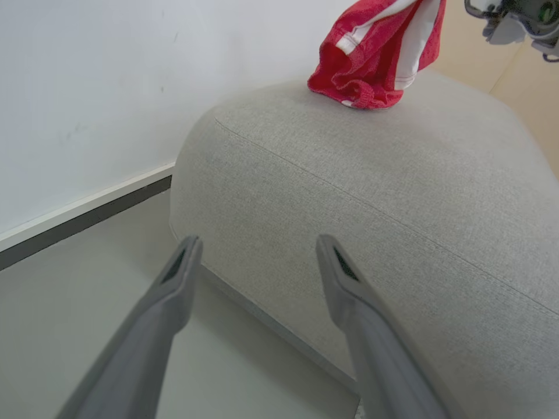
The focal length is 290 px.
(1) the spot at pixel (x=59, y=202) vs the grey sofa located at (x=403, y=192), which is further away
Tell me briefly.
Solution: It would be the spot at pixel (x=59, y=202).
(2) How far is the spot at pixel (x=124, y=156) from where the picture was taken? I need it in cm. Tell me briefly.
Solution: Around 55.8cm.
(3) The spot at pixel (x=226, y=34) is how far from the spot at pixel (x=124, y=156)? I need it in cm. Tell me briefly.
Solution: I get 35.1cm.
(4) Tell me by how much the spot at pixel (x=399, y=77) is farther from the camera than the spot at pixel (x=537, y=306). I need it in cm. Tell me briefly.
Solution: About 12.9cm.
(5) What distance separates the spot at pixel (x=342, y=287) from the camera? I need it in cm. Tell me briefly.
Solution: I'd say 8.3cm.
(6) How far is the spot at pixel (x=226, y=34) from where the picture was taken? I need it in cm. Tell me briefly.
Solution: I'd say 62.9cm.
(7) Distance of the spot at pixel (x=342, y=287) relative to the grey sofa located at (x=403, y=192)? I need it in cm. Tell me briefly.
Solution: About 26.4cm apart.
(8) Tell me the distance from the camera to the spot at pixel (x=304, y=127). I need it in cm. Tell me briefly.
Solution: It's roughly 36.2cm from the lens.
